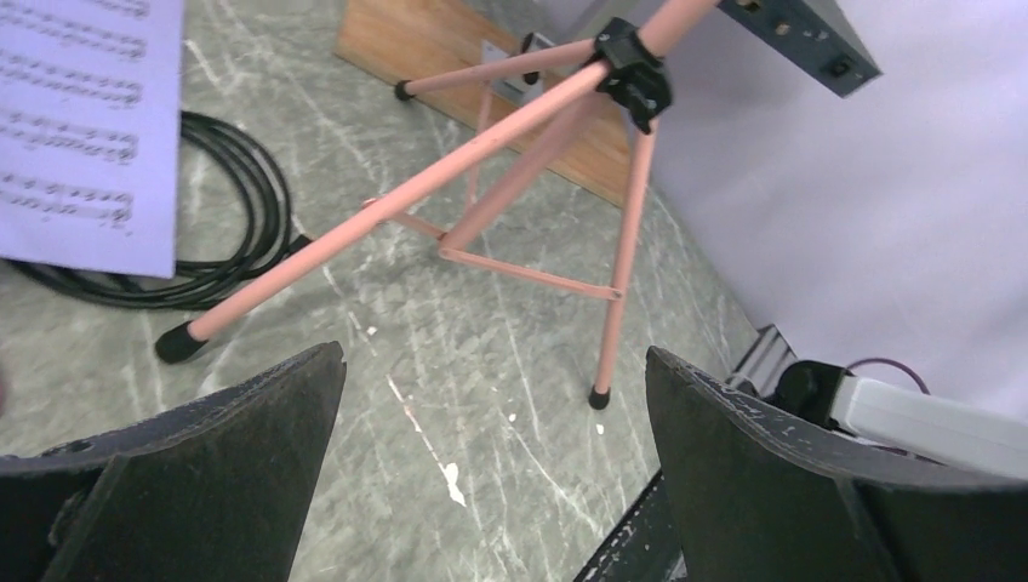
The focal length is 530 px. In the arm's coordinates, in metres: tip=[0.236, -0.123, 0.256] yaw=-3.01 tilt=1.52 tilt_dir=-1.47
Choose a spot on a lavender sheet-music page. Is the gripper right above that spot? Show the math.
Lavender sheet-music page: pixel (91, 51)
Spot straight below the gripper: (271, 517)
Gap right in the image ≈ -0.205 m
Gap up in the image ≈ 0.277 m
Image right, in the arm's axes = (cos(yaw), sin(yaw)) = (cos(-3.01), sin(-3.01)) = (-0.991, -0.131)
Image up, in the arm's axes = (-sin(yaw), cos(yaw)) = (0.131, -0.991)
Move = gap right × image right + gap up × image up = -0.205 × (-0.991, -0.131) + 0.277 × (0.131, -0.991) = (0.239, -0.248) m
Goal = tip + move = (0.236, -0.123) + (0.239, -0.248) = (0.475, -0.371) m
Length of the move = √(0.239² + (-0.248)²) = 0.344 m
Lined up (within 0.02 m)? 0.344 ≥ 0.02, so no
